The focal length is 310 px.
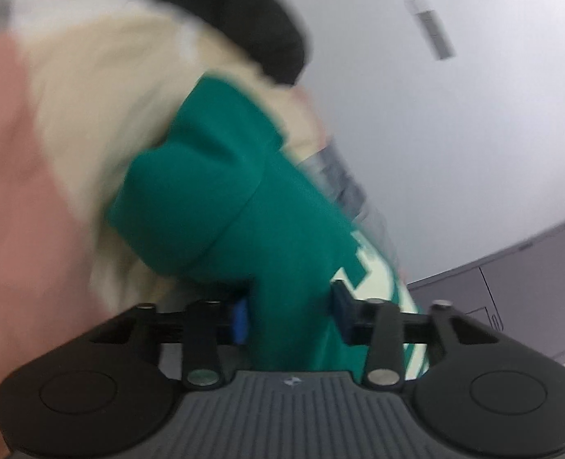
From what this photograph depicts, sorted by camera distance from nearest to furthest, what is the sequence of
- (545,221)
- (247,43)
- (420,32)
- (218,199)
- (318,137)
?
(218,199) → (247,43) → (318,137) → (420,32) → (545,221)

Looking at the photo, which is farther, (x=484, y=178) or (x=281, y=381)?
(x=484, y=178)

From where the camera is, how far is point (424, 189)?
156.7 cm

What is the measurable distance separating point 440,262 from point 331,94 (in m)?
1.224

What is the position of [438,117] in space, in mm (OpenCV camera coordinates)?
(788, -568, 1345)

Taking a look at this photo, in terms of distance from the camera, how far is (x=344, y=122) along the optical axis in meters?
1.477

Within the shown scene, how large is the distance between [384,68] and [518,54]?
751 millimetres

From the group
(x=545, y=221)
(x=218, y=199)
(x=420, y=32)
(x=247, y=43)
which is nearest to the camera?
(x=218, y=199)

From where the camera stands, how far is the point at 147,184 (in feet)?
0.380

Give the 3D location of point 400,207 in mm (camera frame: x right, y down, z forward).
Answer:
(670, -122, 1660)

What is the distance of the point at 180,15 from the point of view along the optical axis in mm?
290

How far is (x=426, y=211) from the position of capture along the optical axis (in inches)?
64.19

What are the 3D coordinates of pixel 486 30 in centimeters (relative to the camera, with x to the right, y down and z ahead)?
(98.1, -97.2, 101.0)

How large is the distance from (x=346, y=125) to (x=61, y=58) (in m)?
1.478

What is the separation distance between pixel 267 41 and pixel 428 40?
3.880 ft

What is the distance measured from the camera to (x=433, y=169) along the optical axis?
4.919 feet

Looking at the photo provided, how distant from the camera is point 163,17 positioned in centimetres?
26.4

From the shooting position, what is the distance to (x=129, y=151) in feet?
0.630

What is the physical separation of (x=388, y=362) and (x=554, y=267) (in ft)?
6.321

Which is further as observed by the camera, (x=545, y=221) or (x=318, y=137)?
(x=545, y=221)

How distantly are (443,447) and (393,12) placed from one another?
5.187 feet

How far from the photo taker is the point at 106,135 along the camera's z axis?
179 millimetres
